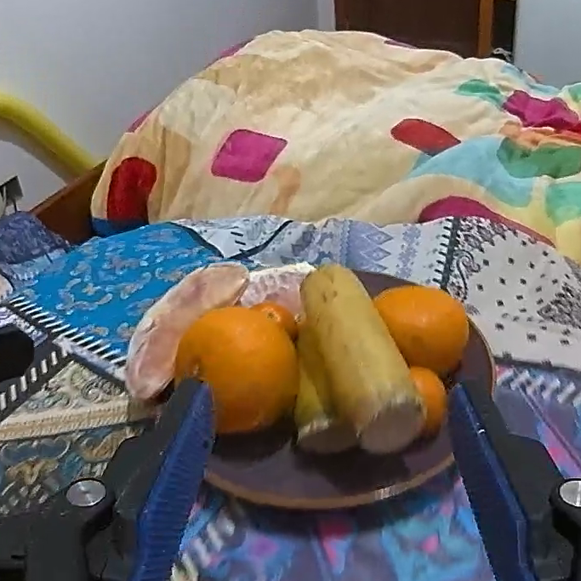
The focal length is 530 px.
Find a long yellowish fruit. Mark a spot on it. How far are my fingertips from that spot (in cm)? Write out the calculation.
Where the fingertips would meet: at (331, 410), depth ≈ 12.9 cm
Long yellowish fruit: at (373, 393), depth ≈ 21.5 cm
Ahead = object depth - fingertip depth = 21.5 - 12.9 = 8.6 cm
Right of the fingertips ≈ 1.8 cm
Down from the fingertips ≈ 1.7 cm
Total distance = √(ahead² + right² + down²) = √(8.6² + 1.8² + 1.7²) = 8.9 cm
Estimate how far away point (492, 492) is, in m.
0.081
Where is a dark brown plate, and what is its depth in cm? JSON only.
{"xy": [264, 470], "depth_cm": 24.7}
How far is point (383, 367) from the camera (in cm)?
22.5
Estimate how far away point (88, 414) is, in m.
0.291
